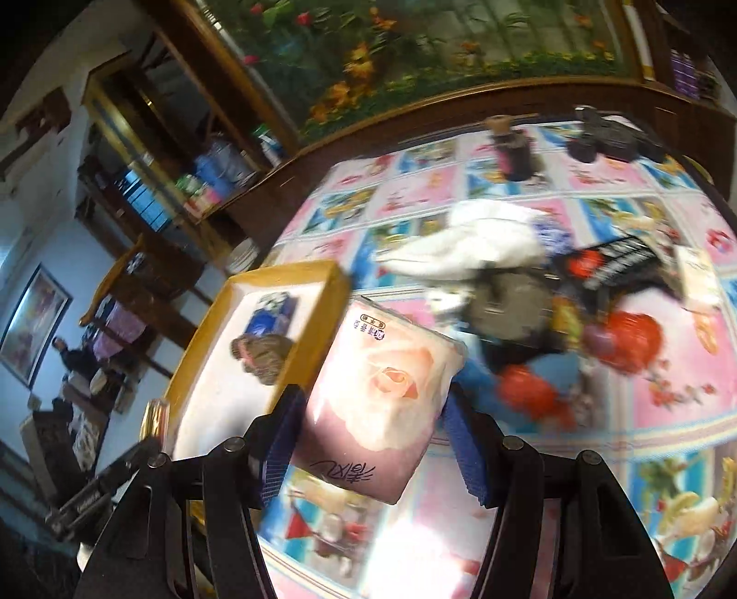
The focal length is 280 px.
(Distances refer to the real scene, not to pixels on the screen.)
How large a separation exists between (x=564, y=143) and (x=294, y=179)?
56.34 inches

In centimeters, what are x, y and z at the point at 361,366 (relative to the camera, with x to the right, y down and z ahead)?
(-0.5, 1.8, 10.3)

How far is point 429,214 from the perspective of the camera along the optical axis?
0.38m

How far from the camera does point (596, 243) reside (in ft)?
0.73

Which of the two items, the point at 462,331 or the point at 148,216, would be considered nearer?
the point at 462,331

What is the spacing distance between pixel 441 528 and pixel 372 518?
0.174 ft

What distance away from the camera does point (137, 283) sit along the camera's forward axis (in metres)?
0.81

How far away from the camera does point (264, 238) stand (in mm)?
1744

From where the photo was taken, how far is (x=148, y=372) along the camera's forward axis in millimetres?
2310

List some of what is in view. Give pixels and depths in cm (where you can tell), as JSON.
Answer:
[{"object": "pink tissue pack", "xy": [380, 406], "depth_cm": 9.9}, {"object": "black packet", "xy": [612, 265]}, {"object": "white cloth", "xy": [475, 250]}, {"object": "brown fuzzy toy", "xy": [265, 354], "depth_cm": 29.2}, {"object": "dark bottle", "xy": [513, 150], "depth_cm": 32.1}, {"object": "blue-and-white packet", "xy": [271, 317]}]

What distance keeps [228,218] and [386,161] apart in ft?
5.71

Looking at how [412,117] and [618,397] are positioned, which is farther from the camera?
[412,117]

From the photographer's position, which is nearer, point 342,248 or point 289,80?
point 342,248

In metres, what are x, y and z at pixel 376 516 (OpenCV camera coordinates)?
(0.000, 0.147, 0.176)

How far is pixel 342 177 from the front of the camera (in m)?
0.61

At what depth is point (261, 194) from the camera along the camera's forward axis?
1.43 metres

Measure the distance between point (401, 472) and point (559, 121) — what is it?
67.2cm

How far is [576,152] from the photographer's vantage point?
1.068 feet
